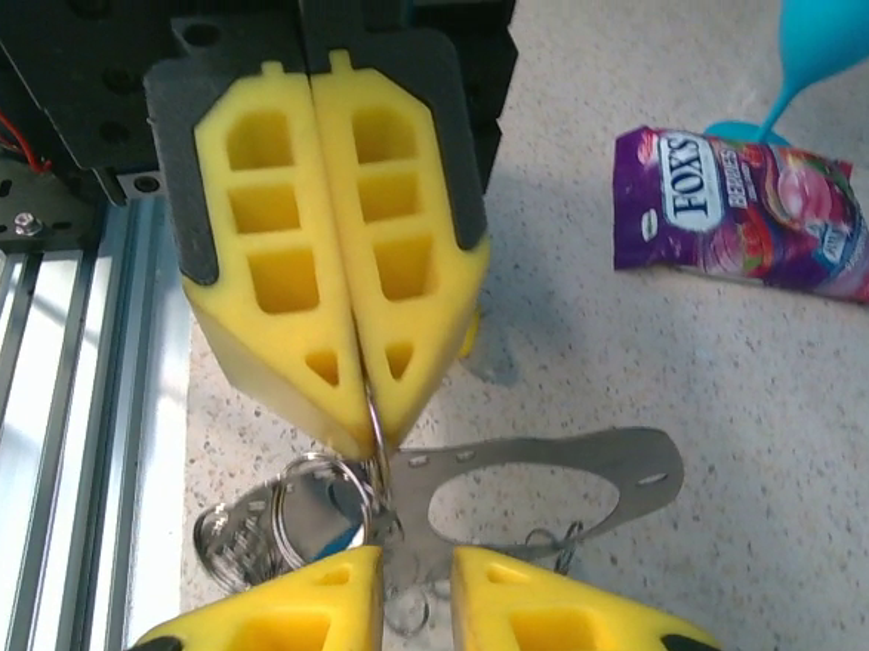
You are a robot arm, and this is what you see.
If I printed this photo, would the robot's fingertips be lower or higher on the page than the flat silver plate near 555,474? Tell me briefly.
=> In the photo, the robot's fingertips appear lower than the flat silver plate near 555,474.
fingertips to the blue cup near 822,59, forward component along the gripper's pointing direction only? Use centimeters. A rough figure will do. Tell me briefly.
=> Approx. 33 centimeters.
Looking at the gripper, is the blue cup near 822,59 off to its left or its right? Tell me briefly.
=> Right, that's it.
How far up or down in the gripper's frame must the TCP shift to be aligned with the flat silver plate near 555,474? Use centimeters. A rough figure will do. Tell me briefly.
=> You'd move 10 centimeters down.
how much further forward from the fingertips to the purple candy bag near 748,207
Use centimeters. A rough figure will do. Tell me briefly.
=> Approximately 29 centimeters.
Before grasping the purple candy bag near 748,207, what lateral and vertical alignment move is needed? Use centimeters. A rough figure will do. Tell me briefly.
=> You'd go 21 centimeters to the right and 0 centimeters up.
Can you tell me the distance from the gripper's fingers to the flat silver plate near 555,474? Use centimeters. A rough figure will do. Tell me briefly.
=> 20 centimeters in a straight line.
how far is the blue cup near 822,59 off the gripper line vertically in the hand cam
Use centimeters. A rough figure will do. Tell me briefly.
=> Offset is 8 centimeters up.
